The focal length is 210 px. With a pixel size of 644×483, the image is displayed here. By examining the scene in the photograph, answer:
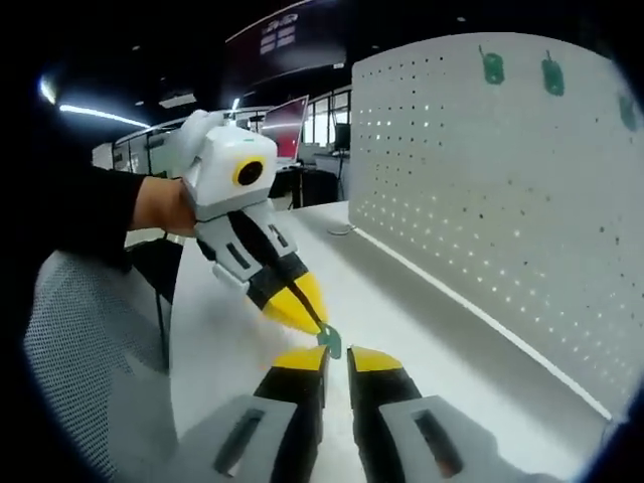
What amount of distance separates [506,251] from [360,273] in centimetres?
22.1

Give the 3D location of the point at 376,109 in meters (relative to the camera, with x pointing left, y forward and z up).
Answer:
(-0.075, 0.314, 0.243)

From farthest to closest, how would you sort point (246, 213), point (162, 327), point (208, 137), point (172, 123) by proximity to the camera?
point (172, 123), point (162, 327), point (246, 213), point (208, 137)

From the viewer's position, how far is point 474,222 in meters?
0.225

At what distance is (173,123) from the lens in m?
3.837

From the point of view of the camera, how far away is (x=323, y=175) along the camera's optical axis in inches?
102.54

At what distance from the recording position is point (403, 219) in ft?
1.116

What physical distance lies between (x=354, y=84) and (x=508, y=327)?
497 millimetres

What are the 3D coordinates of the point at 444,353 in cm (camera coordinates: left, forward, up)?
(-12.4, 19.5, -12.1)

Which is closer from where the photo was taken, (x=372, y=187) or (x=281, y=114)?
(x=372, y=187)

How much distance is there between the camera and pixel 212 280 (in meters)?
0.308

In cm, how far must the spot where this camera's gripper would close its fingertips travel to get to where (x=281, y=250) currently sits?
9.3

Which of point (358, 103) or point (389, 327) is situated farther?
point (358, 103)

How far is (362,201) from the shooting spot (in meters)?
0.426

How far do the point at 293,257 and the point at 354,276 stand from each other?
0.553 ft

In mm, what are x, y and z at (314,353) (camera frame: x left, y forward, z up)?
(10, 94, -52)

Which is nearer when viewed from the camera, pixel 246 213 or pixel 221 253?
pixel 221 253

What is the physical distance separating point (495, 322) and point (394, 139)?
0.315 meters

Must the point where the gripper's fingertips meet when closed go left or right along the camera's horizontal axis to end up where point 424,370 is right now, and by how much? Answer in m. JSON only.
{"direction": "right", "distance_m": 0.081}

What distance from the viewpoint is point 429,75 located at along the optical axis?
0.203 m

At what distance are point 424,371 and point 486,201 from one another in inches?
8.05

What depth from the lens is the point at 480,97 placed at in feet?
0.518

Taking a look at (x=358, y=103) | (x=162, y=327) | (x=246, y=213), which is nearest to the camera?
(x=246, y=213)

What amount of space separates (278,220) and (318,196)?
263.8cm

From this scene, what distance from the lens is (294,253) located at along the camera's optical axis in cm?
18.5

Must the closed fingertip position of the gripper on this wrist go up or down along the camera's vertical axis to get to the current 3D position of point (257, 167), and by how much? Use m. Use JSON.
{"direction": "up", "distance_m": 0.115}

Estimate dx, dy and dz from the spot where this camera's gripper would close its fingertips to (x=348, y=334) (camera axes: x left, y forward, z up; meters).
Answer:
(-0.005, 0.102, -0.045)
